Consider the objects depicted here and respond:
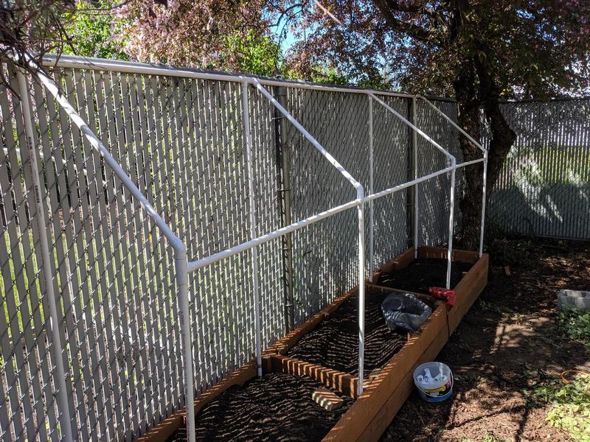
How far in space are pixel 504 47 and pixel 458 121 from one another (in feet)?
5.85

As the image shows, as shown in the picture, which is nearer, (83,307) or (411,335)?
(83,307)

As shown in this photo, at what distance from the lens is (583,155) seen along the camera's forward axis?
8.33 meters

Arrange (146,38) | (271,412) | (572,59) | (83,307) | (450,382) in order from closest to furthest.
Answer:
(83,307) < (271,412) < (450,382) < (572,59) < (146,38)

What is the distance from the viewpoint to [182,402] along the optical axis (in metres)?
3.12

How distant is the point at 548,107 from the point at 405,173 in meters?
3.86

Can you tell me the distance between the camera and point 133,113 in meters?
2.63

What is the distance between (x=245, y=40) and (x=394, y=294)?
17.2 feet

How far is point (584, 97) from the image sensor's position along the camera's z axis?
8109 mm

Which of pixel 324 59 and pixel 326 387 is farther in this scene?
pixel 324 59

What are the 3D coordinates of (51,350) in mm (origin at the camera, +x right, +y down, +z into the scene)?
(-1187, 632, 2283)

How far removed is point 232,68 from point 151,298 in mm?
6421

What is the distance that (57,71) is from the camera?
6.14 ft

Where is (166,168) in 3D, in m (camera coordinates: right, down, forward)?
(-0.79, -0.32, 2.87)

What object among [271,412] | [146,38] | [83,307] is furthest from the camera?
[146,38]

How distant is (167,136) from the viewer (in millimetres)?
2863

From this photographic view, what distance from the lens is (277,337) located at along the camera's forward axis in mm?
4086

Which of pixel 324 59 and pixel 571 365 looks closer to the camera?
pixel 571 365

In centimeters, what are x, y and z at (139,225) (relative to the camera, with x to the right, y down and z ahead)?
(-91, 3, 272)

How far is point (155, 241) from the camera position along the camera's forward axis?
2.82 m

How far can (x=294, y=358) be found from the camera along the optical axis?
3.72m

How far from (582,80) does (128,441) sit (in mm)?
5918

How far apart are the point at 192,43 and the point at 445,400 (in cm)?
589
